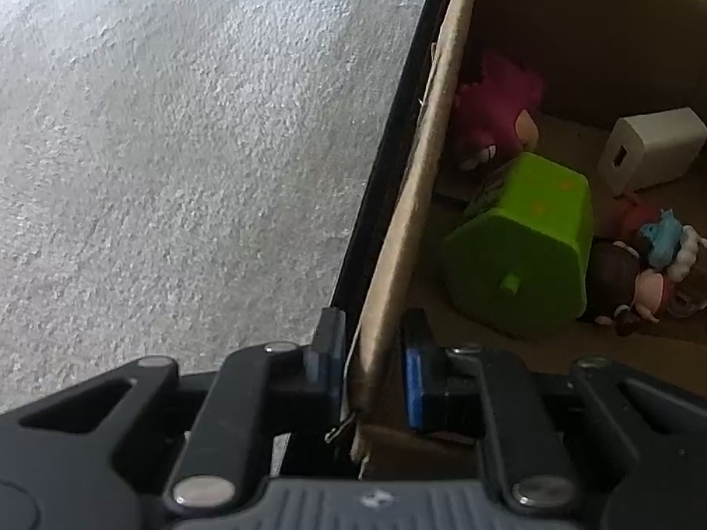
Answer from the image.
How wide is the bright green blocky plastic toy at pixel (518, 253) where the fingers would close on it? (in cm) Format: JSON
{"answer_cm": 4.6}
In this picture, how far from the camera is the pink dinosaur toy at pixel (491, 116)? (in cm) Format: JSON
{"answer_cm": 22.1}
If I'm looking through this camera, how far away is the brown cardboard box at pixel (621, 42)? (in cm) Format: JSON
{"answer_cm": 22.8}
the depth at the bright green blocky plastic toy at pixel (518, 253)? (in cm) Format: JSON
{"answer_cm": 18.0}
